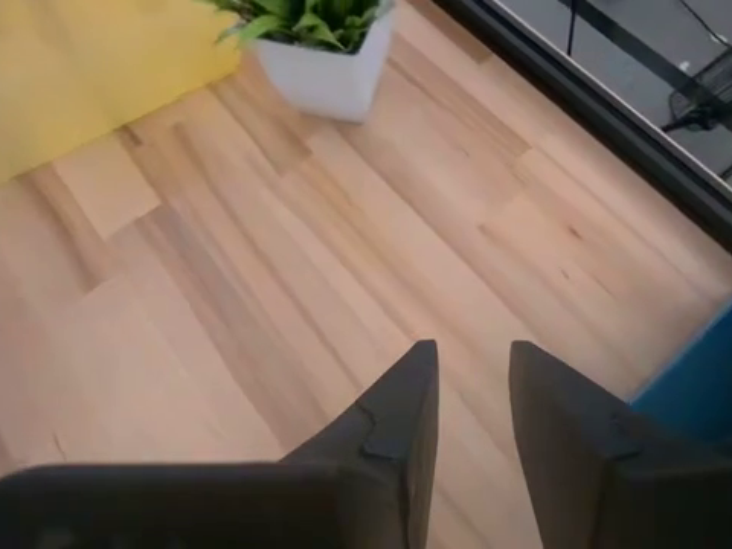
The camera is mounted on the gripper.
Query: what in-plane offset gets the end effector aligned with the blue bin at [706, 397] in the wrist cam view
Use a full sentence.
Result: The move is 5.4 inches to the right and 3.8 inches down.
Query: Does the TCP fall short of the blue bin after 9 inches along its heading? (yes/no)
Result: No.
